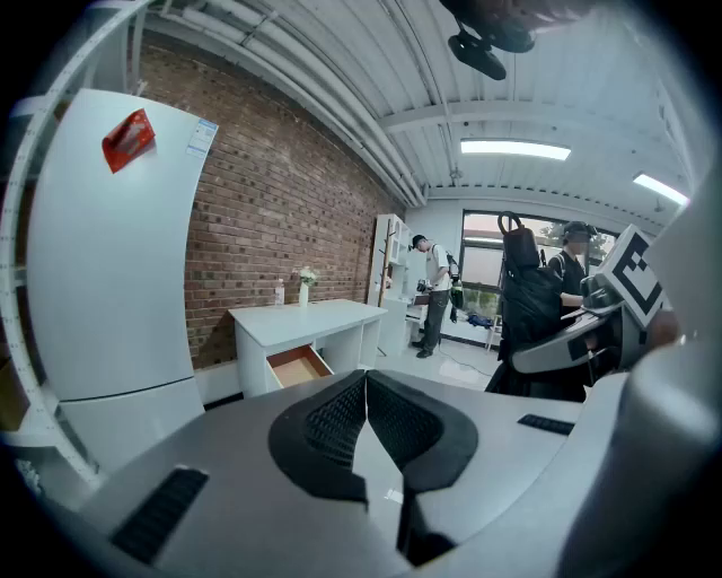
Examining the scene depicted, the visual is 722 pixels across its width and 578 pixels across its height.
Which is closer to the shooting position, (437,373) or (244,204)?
(244,204)

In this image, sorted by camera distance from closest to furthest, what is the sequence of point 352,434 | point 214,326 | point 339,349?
point 352,434
point 214,326
point 339,349

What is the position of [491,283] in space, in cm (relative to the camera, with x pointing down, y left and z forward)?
(-7.0, -245.8, 278.4)

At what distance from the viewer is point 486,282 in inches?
111.06

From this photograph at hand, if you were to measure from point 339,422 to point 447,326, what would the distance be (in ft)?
10.88

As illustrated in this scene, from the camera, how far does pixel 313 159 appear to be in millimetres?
1299

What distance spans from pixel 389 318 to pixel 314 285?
107.2cm

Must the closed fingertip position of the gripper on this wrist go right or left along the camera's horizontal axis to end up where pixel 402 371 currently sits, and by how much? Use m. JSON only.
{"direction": "right", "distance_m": 0.448}

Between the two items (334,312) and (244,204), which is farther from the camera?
(334,312)

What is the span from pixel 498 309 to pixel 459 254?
1.28 m

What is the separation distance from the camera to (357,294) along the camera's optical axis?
7.405ft

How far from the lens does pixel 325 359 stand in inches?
63.34

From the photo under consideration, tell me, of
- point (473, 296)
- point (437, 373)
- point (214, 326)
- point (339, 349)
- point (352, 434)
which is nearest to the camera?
point (352, 434)

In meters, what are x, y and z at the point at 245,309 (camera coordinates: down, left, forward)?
(0.153, 0.798, 1.036)

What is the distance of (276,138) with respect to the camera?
97.2cm

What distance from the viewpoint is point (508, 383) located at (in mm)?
147

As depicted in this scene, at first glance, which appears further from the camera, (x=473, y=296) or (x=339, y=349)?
(x=473, y=296)

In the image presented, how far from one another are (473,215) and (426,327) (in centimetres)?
239.2

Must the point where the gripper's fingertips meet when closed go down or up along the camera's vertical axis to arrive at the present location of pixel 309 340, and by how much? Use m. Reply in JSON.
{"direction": "down", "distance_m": 0.228}

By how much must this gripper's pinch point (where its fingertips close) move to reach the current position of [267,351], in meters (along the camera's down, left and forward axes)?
(0.245, 0.443, 0.599)

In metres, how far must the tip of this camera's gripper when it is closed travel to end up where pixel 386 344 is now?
2.22

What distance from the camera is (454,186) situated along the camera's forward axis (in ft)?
8.82

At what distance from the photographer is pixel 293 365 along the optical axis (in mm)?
890

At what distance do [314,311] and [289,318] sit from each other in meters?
0.28

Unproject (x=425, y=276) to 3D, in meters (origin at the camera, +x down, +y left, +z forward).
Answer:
(-0.209, -1.156, 2.959)

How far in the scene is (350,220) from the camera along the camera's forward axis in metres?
1.91

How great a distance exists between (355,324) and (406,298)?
1345mm
